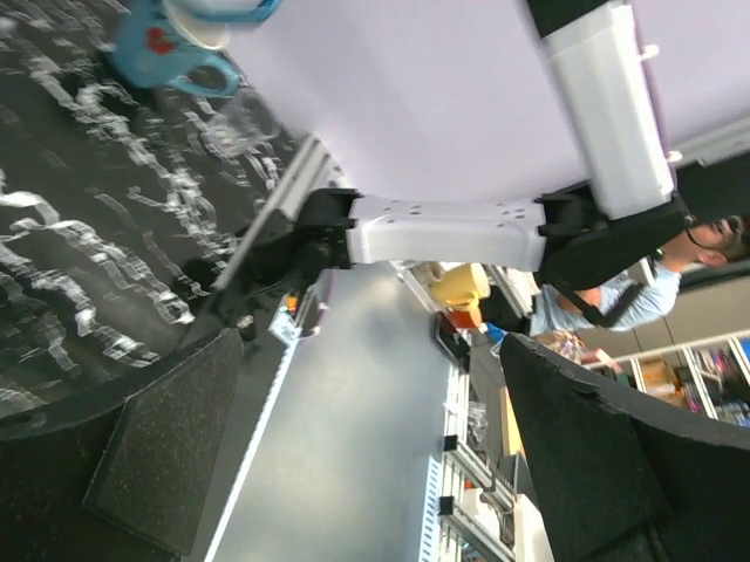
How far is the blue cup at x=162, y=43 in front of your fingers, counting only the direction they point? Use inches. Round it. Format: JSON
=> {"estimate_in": 15}
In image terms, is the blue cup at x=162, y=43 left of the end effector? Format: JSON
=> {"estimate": true}
